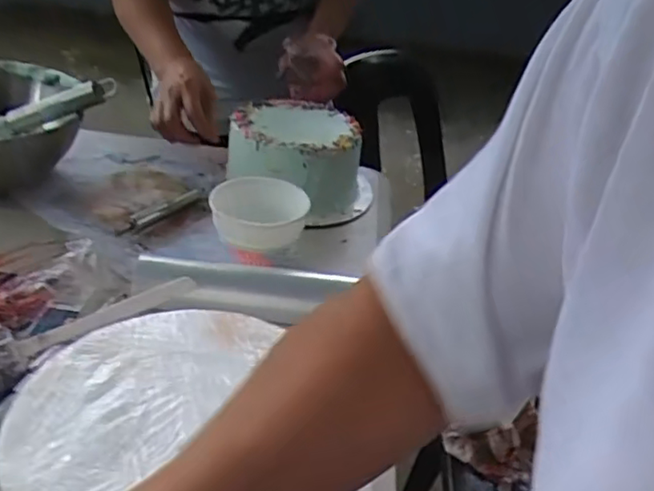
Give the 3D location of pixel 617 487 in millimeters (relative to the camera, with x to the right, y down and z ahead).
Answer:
(83, 69, 179)

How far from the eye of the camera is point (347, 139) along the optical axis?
0.708 m

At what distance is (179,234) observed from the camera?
2.224 feet

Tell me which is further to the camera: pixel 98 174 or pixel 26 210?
pixel 98 174

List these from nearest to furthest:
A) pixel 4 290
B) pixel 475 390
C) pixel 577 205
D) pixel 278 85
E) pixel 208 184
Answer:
pixel 577 205 < pixel 475 390 < pixel 4 290 < pixel 208 184 < pixel 278 85

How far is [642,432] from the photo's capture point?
17.2 centimetres

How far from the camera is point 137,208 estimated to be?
0.701 meters

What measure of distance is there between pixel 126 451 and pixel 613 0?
311 mm

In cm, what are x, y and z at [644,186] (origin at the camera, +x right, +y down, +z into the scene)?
(9.0, -1.7, 17.8)

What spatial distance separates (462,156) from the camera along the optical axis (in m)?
1.818

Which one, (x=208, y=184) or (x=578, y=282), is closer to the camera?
(x=578, y=282)

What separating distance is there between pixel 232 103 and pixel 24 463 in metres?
0.822

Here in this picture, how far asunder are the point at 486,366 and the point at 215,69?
2.922 feet

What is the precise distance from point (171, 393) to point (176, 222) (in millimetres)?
332

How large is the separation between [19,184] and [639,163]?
25.29 inches

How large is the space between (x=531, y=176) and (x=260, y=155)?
0.493 metres

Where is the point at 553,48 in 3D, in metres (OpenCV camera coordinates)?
(0.077, -0.067, 0.214)

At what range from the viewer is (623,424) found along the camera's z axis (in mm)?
178

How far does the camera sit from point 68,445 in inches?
13.44

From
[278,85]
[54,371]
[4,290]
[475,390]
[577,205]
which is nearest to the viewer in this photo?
[577,205]

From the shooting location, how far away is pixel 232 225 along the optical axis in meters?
0.564

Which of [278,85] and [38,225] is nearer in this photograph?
[38,225]

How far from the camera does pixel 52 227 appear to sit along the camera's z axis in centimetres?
66.5
